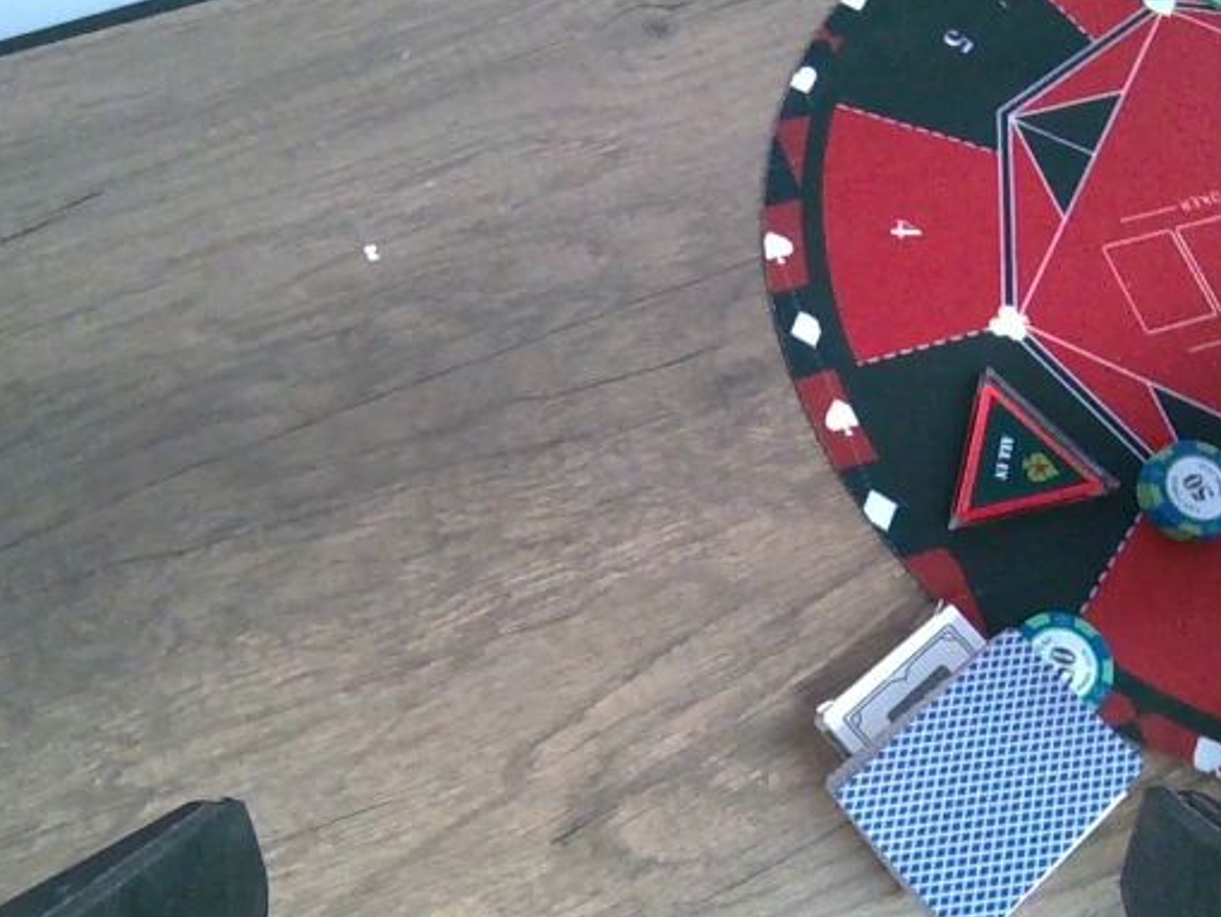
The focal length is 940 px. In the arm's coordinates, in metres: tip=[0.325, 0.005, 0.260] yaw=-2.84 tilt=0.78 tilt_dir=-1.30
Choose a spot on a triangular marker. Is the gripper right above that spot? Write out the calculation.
Triangular marker: pixel (1023, 465)
Going straight down, the gripper lands at: (678, 850)
Gap right in the image ≈ 0.140 m
Gap up in the image ≈ 0.144 m
Image right, in the arm's axes = (cos(yaw), sin(yaw)) = (cos(-2.84), sin(-2.84)) = (-0.955, -0.297)
Image up, in the arm's axes = (-sin(yaw), cos(yaw)) = (0.297, -0.955)
Move = gap right × image right + gap up × image up = 0.140 × (-0.955, -0.297) + 0.144 × (0.297, -0.955) = (-0.091, -0.179) m
New position = tip + move = (0.325, 0.005) + (-0.091, -0.179) = (0.234, -0.174) m
Length of the move = √((-0.091)² + (-0.179)²) = 0.201 m
Lined up (within 0.02 m)? 0.201 ≥ 0.02, so no
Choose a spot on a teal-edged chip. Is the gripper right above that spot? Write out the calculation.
Teal-edged chip: pixel (1066, 640)
Going straight down, the gripper lands at: (678, 850)
Gap right in the image ≈ 0.147 m
Gap up in the image ≈ 0.073 m
Image right, in the arm's axes = (cos(yaw), sin(yaw)) = (cos(-2.84), sin(-2.84)) = (-0.955, -0.297)
Image up, in the arm's axes = (-sin(yaw), cos(yaw)) = (0.297, -0.955)
Move = gap right × image right + gap up × image up = 0.147 × (-0.955, -0.297) + 0.073 × (0.297, -0.955) = (-0.119, -0.113) m
New position = tip + move = (0.325, 0.005) + (-0.119, -0.113) = (0.206, -0.108) m
Length of the move = √((-0.119)² + (-0.113)²) = 0.164 m
Lined up (within 0.02 m)? 0.164 ≥ 0.02, so no
